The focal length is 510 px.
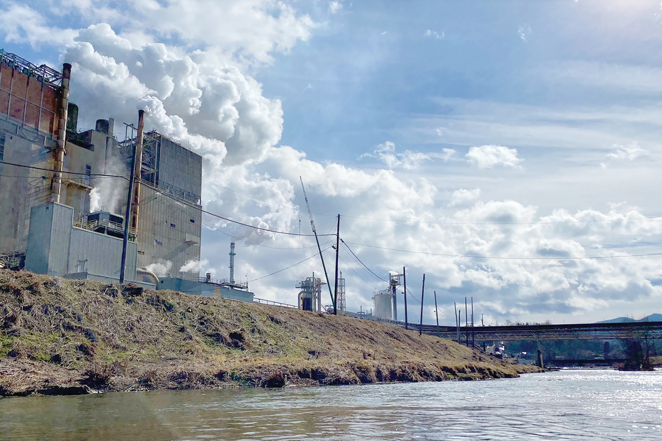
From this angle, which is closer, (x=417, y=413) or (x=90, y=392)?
(x=417, y=413)

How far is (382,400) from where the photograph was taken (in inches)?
792

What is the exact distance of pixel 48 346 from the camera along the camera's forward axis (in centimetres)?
2514

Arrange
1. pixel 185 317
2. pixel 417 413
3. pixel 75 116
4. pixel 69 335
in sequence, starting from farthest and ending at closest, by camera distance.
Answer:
pixel 75 116, pixel 185 317, pixel 69 335, pixel 417 413

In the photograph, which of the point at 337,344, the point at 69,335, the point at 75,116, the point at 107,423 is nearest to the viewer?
the point at 107,423

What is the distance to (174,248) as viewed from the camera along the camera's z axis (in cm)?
6919

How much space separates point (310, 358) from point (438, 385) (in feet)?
31.9

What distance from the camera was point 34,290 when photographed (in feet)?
97.7

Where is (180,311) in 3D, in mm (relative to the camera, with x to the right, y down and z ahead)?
(-10916, 6630, 37281)

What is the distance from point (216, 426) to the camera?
1204 cm

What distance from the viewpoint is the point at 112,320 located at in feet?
103

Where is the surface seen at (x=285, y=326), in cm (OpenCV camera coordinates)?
(-398, 930, 4494)

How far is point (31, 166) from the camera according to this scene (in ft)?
170

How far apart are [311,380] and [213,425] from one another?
693 inches

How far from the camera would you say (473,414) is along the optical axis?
50.2ft

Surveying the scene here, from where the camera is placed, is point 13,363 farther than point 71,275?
No

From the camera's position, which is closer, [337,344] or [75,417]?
[75,417]

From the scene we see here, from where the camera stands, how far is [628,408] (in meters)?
18.1

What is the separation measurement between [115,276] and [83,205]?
1723 centimetres

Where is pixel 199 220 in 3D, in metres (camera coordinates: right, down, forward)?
(-19.28, 0.04, 75.56)

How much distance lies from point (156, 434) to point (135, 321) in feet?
76.8

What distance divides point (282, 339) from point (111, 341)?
48.7ft

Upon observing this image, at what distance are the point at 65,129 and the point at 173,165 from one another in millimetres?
16979
